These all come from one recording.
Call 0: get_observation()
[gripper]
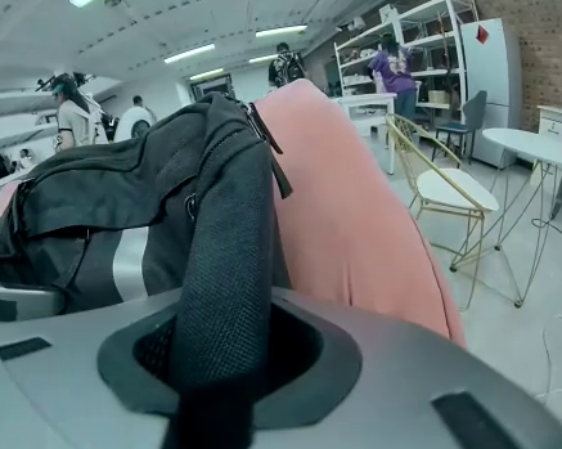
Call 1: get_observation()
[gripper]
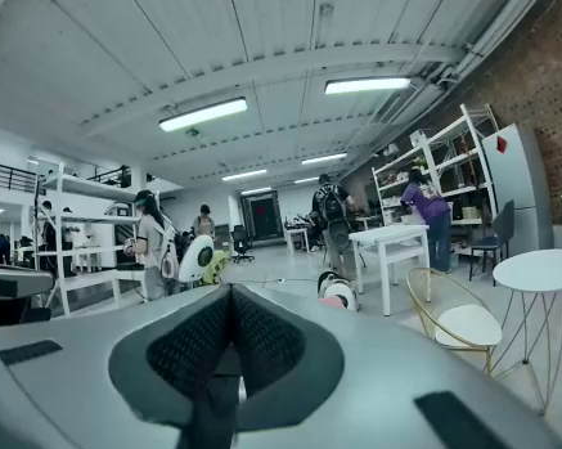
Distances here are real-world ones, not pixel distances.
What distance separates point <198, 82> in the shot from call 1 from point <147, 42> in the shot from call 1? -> around 0.77 meters
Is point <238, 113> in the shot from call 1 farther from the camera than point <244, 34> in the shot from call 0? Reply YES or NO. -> NO
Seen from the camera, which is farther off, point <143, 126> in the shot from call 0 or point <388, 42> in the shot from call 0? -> point <388, 42> in the shot from call 0
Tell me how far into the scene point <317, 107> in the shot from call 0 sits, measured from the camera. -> around 0.21 meters
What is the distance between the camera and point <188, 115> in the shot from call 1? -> around 1.95 meters
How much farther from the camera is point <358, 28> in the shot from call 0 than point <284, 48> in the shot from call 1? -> 0.98 meters
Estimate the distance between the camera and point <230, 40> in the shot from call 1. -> around 1.37 meters
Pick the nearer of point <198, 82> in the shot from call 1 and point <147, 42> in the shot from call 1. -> point <147, 42> in the shot from call 1
